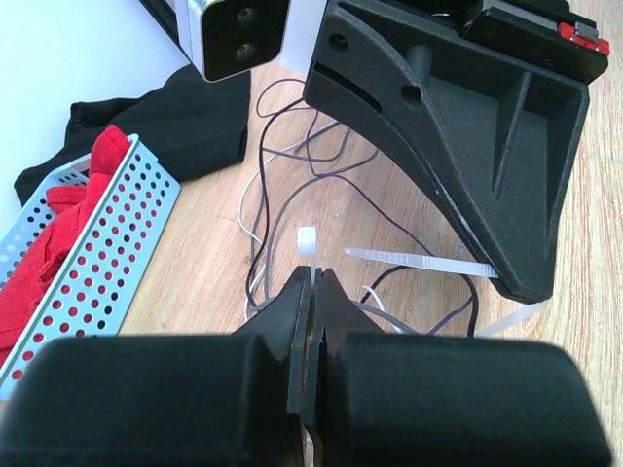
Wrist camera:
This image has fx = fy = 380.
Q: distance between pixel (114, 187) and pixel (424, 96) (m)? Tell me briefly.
Pixel (114, 187) and pixel (424, 96) sit about 0.361m from each other.
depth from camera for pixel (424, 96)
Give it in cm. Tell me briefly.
Looking through the camera, pixel (424, 96) is about 12.7cm away.
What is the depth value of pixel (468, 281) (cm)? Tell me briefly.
Pixel (468, 281) appears at a camera distance of 22.9cm.
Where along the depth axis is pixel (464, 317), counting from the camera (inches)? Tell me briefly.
Looking through the camera, pixel (464, 317) is about 8.6in away.
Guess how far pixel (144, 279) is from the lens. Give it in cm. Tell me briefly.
In this image, the depth of pixel (144, 279) is roughly 41.4cm.
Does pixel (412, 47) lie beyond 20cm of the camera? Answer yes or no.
no
